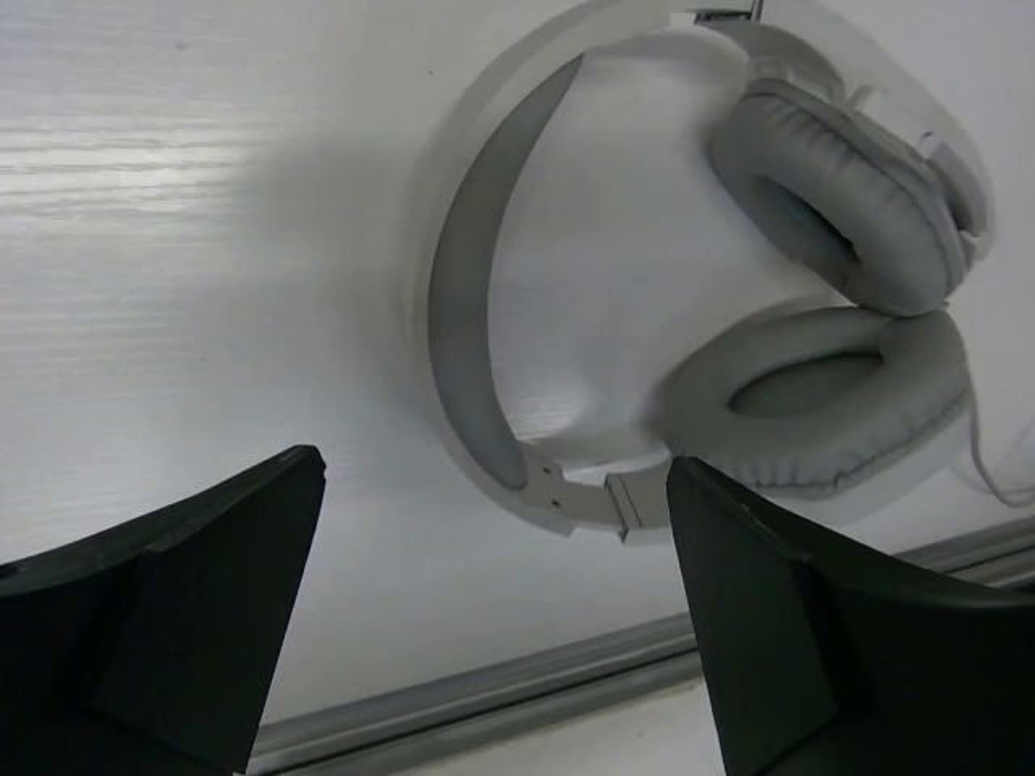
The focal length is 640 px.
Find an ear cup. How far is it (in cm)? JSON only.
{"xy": [853, 209], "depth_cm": 20.3}
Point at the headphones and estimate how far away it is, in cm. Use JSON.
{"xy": [832, 408], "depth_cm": 21.8}
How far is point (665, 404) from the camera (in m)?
0.285
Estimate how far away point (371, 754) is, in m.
0.294
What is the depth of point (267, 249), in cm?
21.7
